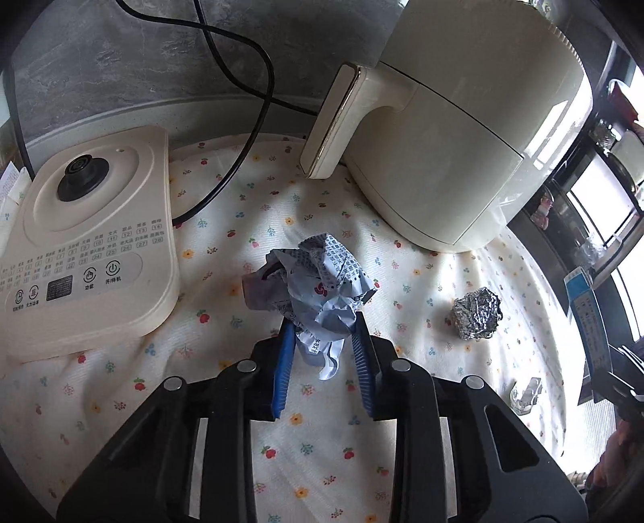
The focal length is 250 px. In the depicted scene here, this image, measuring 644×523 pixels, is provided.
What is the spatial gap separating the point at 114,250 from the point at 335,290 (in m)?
0.132

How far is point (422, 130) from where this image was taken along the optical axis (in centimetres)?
16.4

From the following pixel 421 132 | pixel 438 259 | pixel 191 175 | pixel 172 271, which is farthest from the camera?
pixel 438 259

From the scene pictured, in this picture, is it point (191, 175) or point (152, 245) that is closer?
point (152, 245)

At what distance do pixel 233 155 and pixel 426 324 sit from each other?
0.229m

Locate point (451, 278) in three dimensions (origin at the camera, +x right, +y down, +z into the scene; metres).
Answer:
(0.127, 0.020, 0.218)

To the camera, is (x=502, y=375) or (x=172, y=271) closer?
(x=172, y=271)

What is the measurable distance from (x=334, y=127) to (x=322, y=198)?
68 millimetres

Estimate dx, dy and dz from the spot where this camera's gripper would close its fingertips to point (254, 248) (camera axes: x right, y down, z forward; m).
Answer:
(-0.045, -0.041, 0.034)

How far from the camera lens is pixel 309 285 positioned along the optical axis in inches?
4.16

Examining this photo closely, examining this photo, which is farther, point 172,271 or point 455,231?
point 455,231

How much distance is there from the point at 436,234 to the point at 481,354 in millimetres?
117

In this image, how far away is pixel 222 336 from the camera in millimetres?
127

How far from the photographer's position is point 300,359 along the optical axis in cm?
13.7

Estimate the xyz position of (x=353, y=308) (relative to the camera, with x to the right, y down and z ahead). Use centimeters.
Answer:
(1.5, 2.3, 10.9)

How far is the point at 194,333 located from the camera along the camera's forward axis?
119mm

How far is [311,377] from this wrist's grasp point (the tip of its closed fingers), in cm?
3.5

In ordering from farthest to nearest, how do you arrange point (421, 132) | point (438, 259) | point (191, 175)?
point (438, 259) → point (191, 175) → point (421, 132)

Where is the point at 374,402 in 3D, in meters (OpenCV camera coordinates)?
(0.016, 0.045, 0.066)

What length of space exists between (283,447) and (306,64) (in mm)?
362

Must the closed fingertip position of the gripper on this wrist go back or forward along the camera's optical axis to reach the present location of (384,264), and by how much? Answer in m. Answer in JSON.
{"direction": "forward", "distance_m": 0.069}

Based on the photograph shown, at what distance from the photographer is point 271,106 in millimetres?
253

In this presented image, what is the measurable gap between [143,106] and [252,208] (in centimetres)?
18.8

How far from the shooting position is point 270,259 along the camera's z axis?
4.33 inches

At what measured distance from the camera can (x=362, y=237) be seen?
0.198 m

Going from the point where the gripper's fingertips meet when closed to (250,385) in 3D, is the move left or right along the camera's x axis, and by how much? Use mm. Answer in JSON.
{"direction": "left", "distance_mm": 23}

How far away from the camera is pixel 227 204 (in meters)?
0.189
